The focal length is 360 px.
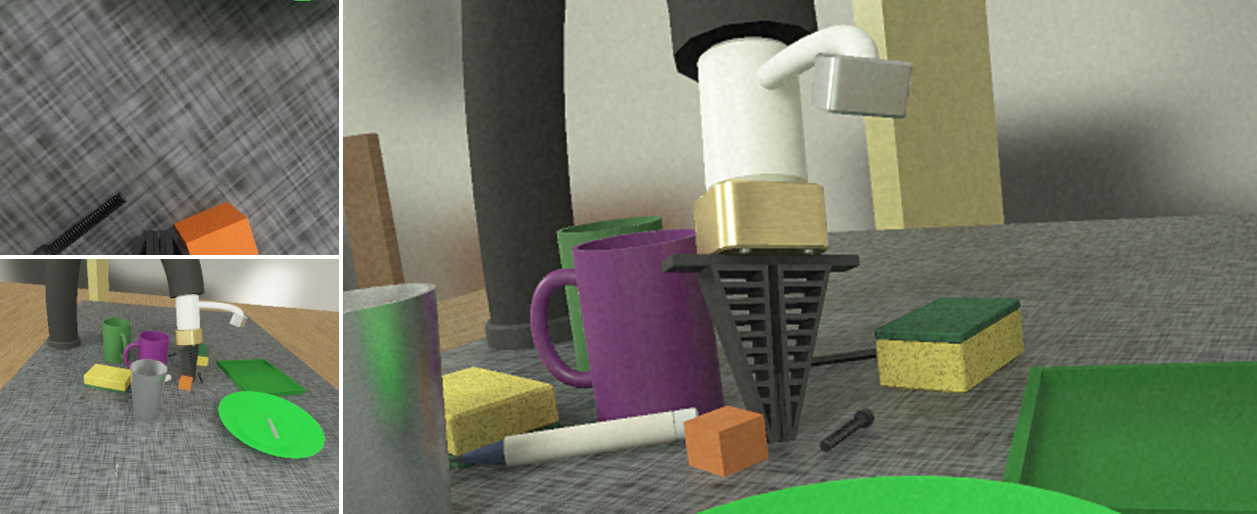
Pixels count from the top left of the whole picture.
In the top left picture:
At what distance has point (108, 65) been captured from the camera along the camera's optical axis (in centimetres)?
15.2

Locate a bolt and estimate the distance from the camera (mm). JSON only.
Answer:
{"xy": [76, 232], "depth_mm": 150}

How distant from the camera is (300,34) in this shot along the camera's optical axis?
169 mm

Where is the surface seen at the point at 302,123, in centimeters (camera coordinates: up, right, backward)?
(0.2, 6.3, -17.4)

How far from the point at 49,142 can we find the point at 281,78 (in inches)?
4.23

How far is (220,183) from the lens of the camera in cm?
16.9

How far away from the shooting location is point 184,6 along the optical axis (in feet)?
0.514

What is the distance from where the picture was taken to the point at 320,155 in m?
0.178

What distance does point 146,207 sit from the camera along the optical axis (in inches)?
6.39

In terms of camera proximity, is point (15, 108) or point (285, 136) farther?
point (285, 136)

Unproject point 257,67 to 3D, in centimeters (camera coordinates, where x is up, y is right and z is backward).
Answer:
(2.7, 4.0, -16.7)

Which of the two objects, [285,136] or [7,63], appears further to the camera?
[285,136]

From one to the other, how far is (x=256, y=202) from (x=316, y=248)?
0.042 m

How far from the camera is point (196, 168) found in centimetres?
16.6

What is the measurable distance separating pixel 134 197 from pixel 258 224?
0.062 meters

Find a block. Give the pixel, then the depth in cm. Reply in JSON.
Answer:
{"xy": [222, 248], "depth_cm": 14.8}

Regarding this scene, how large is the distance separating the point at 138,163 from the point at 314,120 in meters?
0.086

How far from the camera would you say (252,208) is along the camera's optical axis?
0.174 meters
